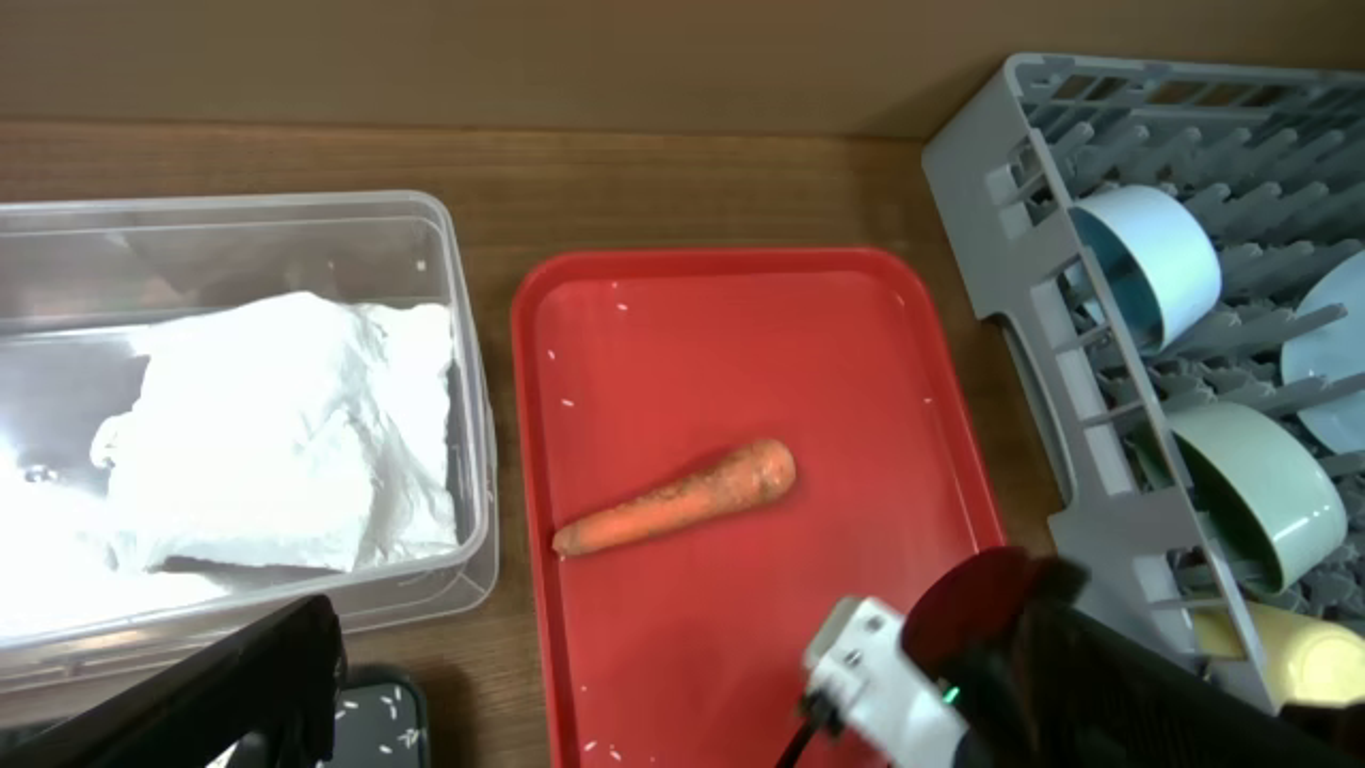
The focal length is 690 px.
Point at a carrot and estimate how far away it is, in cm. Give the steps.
Location: (747, 481)
Endpoints: (566, 556), (792, 459)
Span in pixels = sqrt((792 - 566)^2 + (556 - 459)^2) = 246 px
True span: about 14.0 cm
Distance from the camera = focal length * true span / span in pixels = 690 * 14.0 / 246 = 39.3 cm
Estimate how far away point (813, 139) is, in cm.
55.7
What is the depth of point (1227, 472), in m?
0.369
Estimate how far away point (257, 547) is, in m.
0.311
